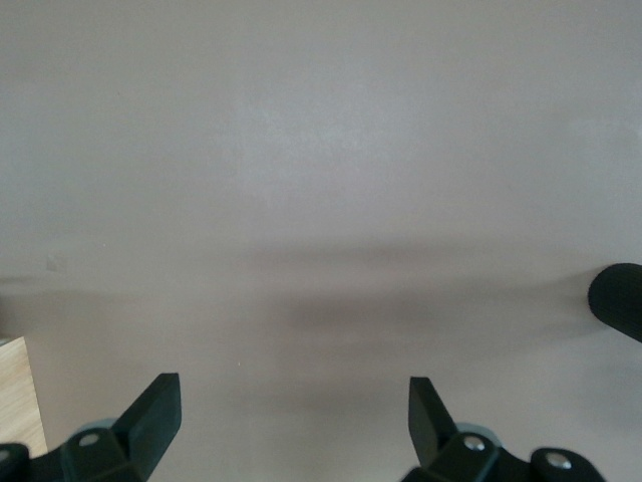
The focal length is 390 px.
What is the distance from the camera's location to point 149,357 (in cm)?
57.3

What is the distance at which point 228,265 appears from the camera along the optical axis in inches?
21.68

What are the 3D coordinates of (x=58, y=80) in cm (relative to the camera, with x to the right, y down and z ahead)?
(-35.8, -21.8, 51.9)

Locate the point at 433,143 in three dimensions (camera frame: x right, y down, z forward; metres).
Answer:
(0.148, -0.134, 0.521)

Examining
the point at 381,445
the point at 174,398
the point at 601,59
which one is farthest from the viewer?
the point at 381,445

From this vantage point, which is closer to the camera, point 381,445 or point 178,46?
point 178,46

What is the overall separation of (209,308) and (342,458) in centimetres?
30.6

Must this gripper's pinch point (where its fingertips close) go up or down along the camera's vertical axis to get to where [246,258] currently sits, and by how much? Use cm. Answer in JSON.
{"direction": "up", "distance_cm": 3.7}

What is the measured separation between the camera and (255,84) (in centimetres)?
51.5

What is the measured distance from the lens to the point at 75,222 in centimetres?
54.7

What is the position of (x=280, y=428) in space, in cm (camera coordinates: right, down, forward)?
(-6.5, 28.1, 58.6)

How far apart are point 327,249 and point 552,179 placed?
1.053 ft

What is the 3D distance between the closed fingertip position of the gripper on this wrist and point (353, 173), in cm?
39.9

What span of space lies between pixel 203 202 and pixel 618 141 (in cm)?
56.9

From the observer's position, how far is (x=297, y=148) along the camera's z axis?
0.526 meters

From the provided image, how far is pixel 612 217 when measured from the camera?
0.529m

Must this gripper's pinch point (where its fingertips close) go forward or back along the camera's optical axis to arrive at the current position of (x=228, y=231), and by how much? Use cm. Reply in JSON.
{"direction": "forward", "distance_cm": 38.0}

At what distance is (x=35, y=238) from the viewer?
551mm

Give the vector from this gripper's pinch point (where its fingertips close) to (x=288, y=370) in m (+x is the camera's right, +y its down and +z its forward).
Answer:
(-0.041, 0.128, 0.407)

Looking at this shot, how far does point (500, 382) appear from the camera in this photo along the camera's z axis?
1.859 ft

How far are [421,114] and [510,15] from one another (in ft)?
0.544

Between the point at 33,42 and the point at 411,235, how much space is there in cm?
57.0

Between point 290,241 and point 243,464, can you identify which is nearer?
point 290,241

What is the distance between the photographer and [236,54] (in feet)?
1.673

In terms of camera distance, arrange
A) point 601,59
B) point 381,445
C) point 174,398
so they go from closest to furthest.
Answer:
1. point 174,398
2. point 601,59
3. point 381,445

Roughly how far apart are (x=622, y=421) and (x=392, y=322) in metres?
0.375
